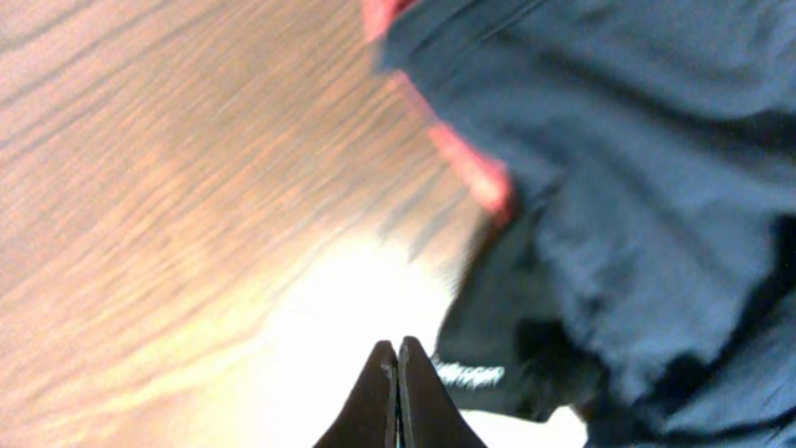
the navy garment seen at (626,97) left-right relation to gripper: right
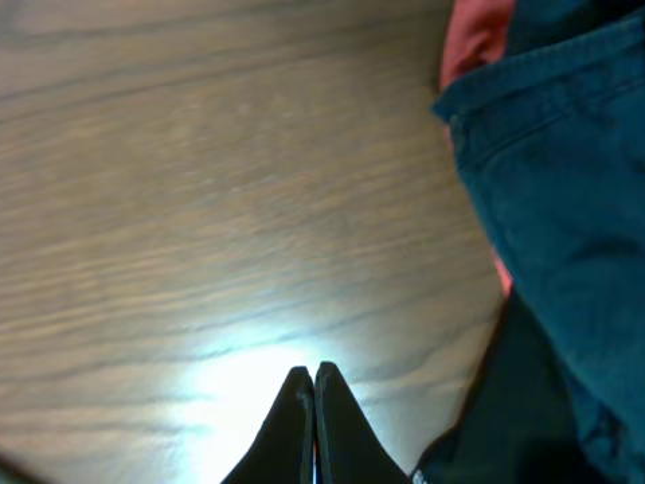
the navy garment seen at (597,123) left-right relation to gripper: right
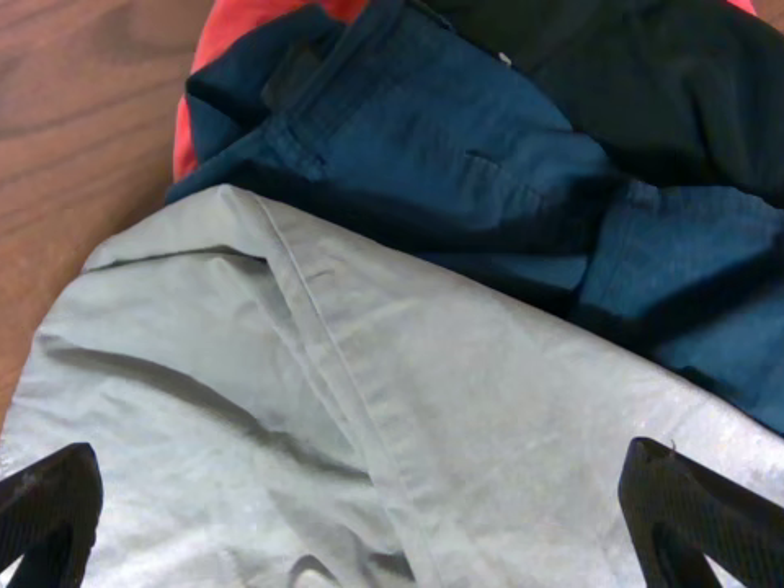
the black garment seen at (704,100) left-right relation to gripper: right
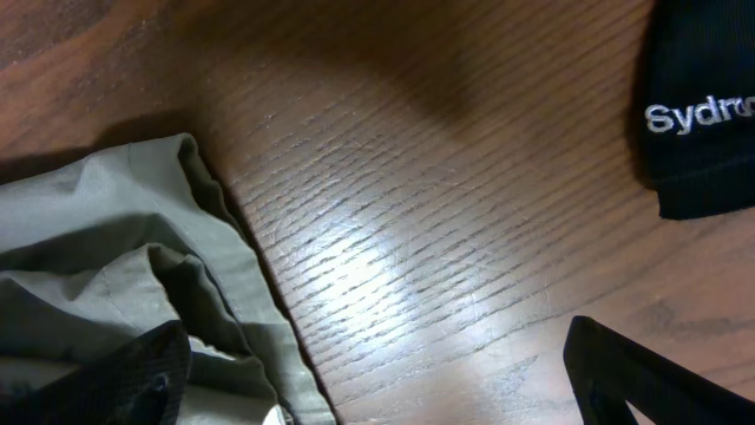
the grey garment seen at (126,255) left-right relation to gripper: left
